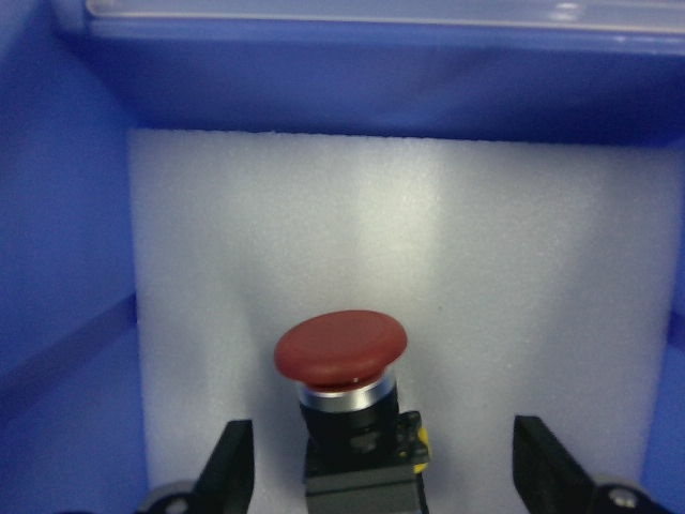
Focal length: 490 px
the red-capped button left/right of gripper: left
